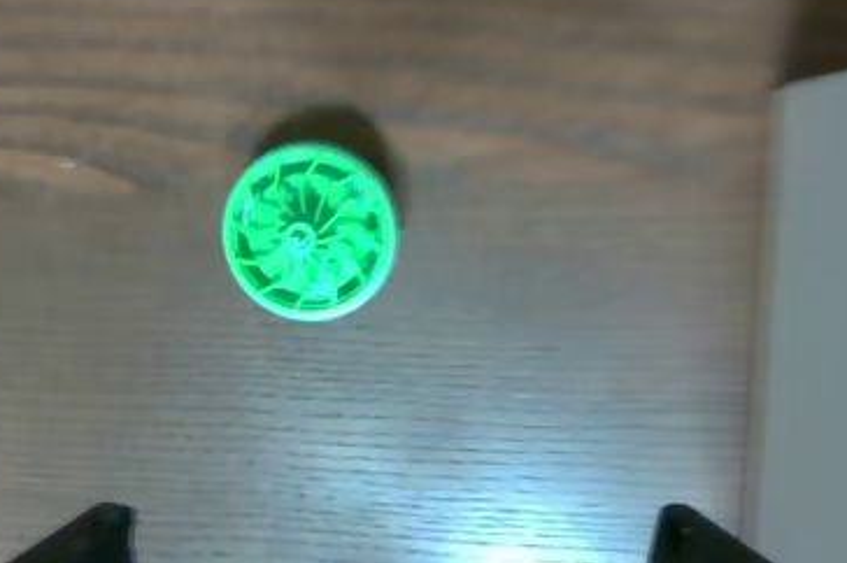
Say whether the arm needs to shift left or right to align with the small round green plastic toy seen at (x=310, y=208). Left.
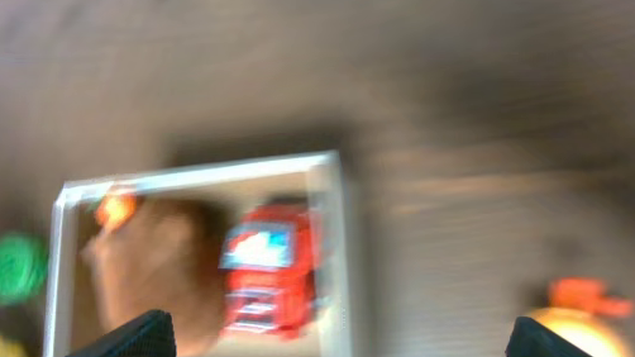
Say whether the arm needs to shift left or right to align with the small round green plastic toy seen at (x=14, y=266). Left.
